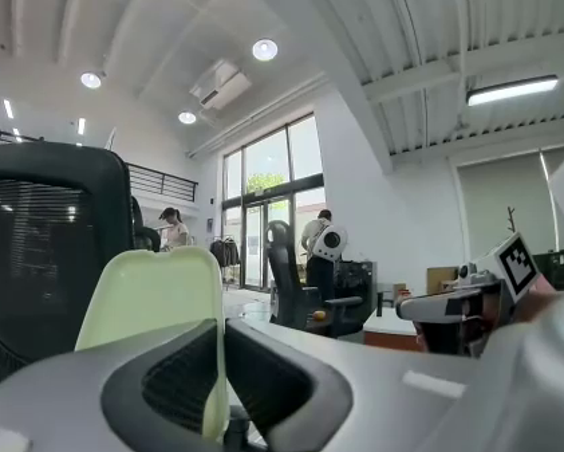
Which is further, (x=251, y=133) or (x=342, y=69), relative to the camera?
(x=251, y=133)

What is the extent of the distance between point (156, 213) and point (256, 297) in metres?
3.94

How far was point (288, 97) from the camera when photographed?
466.4cm

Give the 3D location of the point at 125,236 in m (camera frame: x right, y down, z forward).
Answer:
(-0.139, 0.011, 0.146)

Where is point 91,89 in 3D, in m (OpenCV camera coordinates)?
(-4.986, -3.974, 3.302)

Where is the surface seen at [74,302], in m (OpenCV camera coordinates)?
(-0.221, 0.090, 0.139)

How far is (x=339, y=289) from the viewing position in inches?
123.68

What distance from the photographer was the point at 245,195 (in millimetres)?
5811

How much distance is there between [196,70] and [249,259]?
17.570 ft

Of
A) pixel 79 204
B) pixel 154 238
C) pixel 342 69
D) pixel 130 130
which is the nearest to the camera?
pixel 79 204

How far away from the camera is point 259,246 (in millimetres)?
5381

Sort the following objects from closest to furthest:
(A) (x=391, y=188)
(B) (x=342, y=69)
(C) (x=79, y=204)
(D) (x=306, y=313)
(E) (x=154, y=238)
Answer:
(C) (x=79, y=204), (E) (x=154, y=238), (D) (x=306, y=313), (B) (x=342, y=69), (A) (x=391, y=188)

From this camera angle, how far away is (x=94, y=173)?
0.380 ft

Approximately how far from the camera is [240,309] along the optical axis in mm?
3473

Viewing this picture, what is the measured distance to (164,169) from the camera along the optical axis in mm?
5784

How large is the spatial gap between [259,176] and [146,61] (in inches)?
177.57

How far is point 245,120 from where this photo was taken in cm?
514.5

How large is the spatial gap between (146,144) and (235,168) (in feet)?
9.95

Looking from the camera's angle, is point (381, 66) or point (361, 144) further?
point (361, 144)

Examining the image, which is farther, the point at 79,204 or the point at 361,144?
the point at 361,144

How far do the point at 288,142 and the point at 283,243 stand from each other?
15.242ft

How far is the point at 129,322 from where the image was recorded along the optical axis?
0.340 feet

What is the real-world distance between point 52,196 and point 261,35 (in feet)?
17.85
